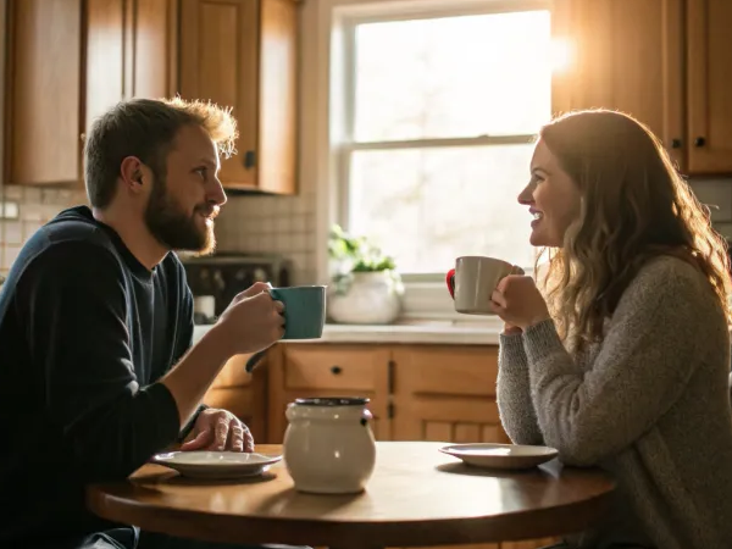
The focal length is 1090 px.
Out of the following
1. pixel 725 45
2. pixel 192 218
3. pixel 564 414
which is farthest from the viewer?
pixel 725 45

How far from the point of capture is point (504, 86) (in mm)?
4551

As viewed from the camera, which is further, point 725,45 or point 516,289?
point 725,45

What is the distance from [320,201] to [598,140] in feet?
9.74

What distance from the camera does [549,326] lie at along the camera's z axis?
64.3 inches

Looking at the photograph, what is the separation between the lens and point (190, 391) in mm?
1502

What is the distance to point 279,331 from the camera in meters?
1.59

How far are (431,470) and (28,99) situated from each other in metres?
2.73

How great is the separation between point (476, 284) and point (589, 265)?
0.18 metres

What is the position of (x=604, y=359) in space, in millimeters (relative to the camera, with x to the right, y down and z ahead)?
(337, 120, 1550)

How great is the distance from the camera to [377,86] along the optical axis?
15.6 ft

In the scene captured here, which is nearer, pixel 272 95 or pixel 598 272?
pixel 598 272

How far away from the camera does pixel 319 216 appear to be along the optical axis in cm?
466

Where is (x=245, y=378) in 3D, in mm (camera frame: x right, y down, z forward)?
(-415, 360, 3749)

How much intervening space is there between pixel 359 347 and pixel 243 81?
1.31 m

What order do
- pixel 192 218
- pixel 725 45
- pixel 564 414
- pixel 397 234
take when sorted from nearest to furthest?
1. pixel 564 414
2. pixel 192 218
3. pixel 725 45
4. pixel 397 234

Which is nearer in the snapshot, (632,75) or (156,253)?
(156,253)

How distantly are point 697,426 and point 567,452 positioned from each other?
0.60 ft

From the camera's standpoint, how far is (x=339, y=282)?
4383mm

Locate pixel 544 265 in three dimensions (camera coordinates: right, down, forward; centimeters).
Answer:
(35, -2, 215)

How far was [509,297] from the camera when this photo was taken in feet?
5.40

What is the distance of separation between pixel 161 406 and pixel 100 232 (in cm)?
34

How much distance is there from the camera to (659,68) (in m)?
3.96
